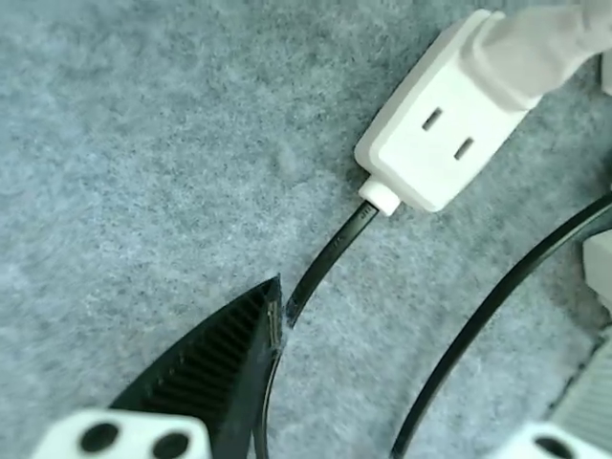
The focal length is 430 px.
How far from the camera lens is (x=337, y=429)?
14.7cm

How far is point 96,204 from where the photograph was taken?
0.122m

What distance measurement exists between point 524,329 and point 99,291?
0.140m

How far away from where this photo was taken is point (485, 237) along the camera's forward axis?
142 millimetres

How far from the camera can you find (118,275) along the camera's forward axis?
4.97 inches

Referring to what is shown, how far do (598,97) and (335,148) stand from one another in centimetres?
8.8

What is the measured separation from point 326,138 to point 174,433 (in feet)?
0.287

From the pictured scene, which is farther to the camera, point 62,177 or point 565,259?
point 565,259

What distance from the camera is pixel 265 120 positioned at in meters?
0.125

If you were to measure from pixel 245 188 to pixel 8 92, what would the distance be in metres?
0.066

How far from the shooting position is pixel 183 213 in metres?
0.126

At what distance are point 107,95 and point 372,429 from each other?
0.134 meters

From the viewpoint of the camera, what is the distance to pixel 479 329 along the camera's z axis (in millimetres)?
136

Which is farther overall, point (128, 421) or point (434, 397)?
point (434, 397)

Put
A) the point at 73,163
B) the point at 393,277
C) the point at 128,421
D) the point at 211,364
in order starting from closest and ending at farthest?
the point at 128,421, the point at 211,364, the point at 73,163, the point at 393,277

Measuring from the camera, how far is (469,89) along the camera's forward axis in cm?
11.1

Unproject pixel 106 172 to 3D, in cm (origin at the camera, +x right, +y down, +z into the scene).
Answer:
(-5.5, -1.6, 12.0)

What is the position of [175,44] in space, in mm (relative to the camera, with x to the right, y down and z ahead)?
(-35, -50, 117)

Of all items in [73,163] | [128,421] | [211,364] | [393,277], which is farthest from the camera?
[393,277]

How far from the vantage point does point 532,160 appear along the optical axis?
0.140 m

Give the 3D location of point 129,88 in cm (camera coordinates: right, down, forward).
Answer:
(-4.8, -3.8, 11.7)

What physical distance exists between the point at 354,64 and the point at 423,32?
23 mm
